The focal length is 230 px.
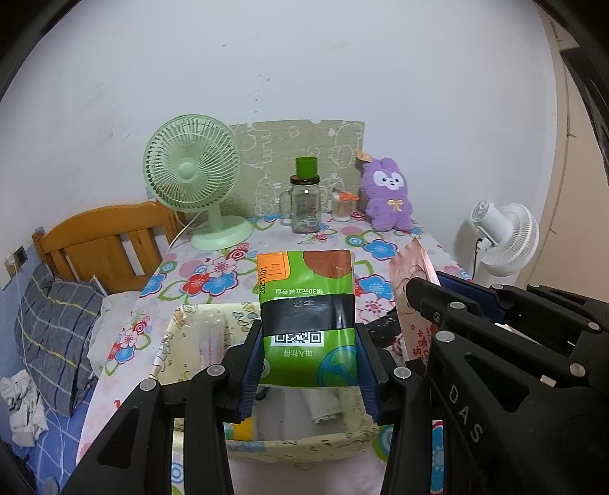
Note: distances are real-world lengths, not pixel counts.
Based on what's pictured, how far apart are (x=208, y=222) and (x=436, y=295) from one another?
2.113 feet

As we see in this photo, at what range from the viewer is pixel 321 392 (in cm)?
23.4

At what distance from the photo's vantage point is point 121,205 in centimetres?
59.8

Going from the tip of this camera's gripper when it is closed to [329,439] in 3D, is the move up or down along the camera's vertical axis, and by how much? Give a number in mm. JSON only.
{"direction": "down", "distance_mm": 88}

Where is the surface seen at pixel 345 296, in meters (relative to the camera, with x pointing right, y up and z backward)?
(0.019, -0.015, -0.114)

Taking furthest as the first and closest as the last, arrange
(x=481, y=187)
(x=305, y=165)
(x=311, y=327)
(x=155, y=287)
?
(x=481, y=187)
(x=305, y=165)
(x=155, y=287)
(x=311, y=327)

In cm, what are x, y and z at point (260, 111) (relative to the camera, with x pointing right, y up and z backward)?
(-12.7, 42.3, -53.4)

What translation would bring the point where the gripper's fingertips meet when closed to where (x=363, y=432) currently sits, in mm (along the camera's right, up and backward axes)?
(41, -86, -5)

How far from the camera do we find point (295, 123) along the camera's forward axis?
564 mm

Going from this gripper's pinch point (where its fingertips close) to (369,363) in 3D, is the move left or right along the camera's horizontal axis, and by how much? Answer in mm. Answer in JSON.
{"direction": "right", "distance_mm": 25}

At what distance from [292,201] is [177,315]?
0.401 metres

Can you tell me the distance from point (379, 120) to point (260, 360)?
0.706 metres

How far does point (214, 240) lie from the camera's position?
0.550 metres

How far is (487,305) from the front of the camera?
9.2cm

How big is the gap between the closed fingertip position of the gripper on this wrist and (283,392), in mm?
171

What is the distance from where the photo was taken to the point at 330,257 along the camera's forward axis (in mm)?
124

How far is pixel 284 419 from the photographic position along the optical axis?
222mm

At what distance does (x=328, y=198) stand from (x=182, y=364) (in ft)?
2.014

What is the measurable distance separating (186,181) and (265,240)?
244mm

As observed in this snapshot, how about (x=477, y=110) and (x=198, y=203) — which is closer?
(x=198, y=203)

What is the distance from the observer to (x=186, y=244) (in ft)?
1.890

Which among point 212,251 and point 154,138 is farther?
point 212,251

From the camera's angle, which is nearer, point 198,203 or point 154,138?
point 154,138

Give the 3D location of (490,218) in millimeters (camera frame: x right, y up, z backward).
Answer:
(604, 156, -587)

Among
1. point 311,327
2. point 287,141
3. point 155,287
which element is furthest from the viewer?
point 287,141

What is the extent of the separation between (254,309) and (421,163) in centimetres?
70.3

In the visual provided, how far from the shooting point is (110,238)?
63.7cm
